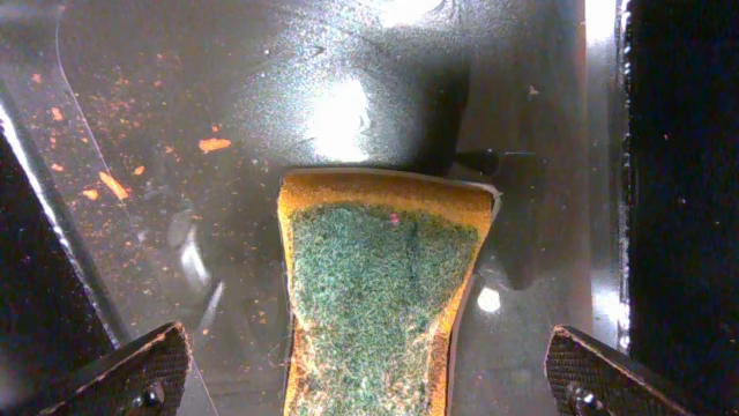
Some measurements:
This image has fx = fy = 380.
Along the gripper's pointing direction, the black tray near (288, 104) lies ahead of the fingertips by four centimetres.
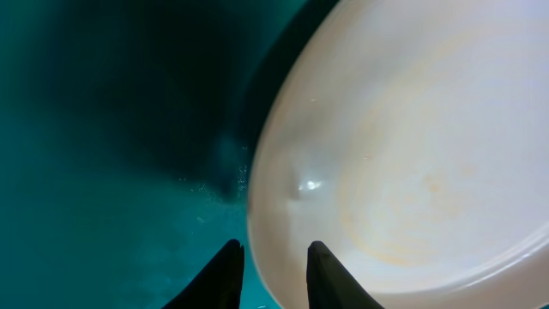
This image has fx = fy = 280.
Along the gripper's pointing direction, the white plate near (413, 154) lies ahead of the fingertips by three centimetres.
